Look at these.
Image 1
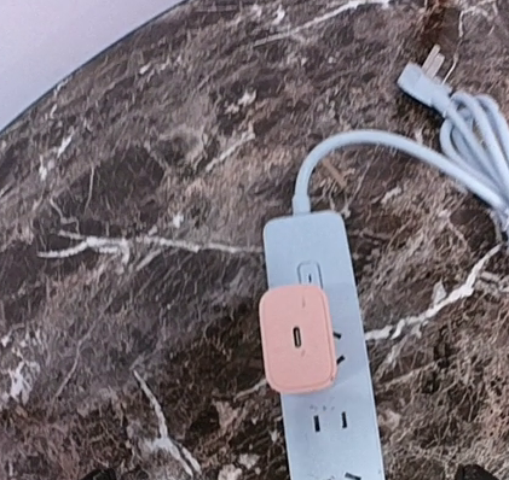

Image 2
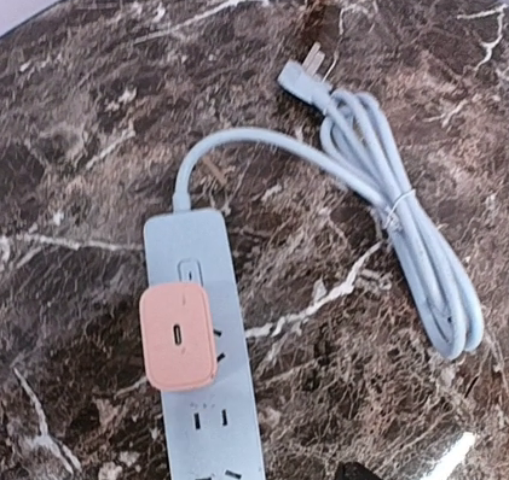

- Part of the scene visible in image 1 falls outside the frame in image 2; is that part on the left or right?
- Left
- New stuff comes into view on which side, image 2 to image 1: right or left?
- Left
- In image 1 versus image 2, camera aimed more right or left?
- Left
